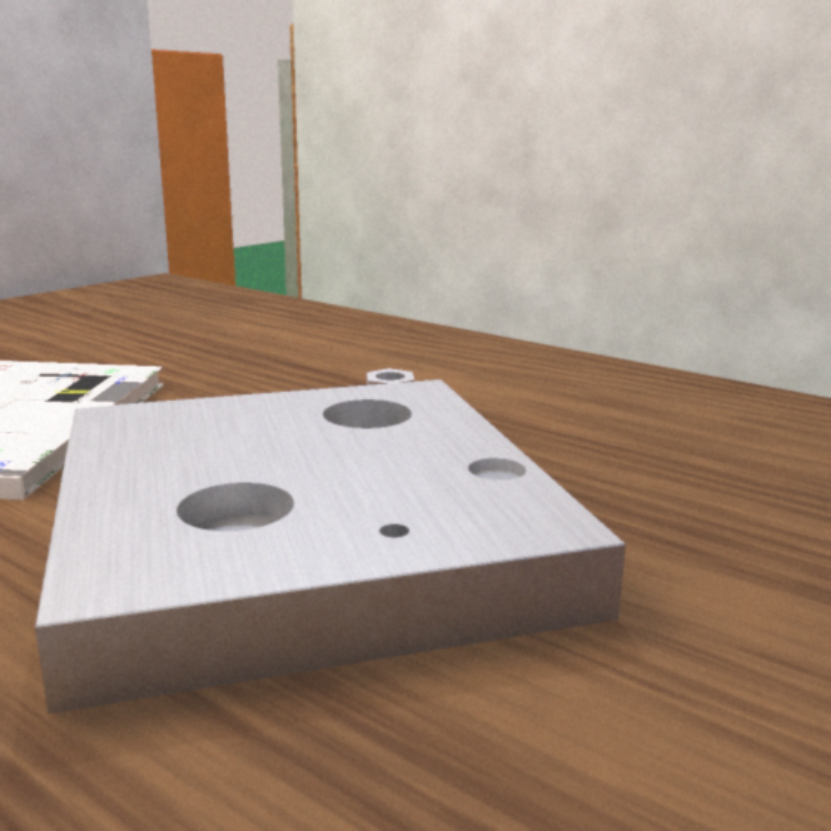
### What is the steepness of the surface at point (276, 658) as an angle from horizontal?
90°

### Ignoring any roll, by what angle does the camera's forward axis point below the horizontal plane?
19°

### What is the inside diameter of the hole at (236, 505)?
3.9cm

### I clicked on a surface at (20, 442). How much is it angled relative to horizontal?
0°

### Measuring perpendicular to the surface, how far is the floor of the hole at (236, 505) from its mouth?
1.3cm

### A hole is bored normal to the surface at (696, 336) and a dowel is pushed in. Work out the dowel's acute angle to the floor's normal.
90°

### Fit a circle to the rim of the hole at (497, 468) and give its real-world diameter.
2.2cm

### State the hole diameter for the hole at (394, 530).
1.0cm

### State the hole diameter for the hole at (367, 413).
4.0cm

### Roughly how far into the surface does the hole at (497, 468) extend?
0.4cm

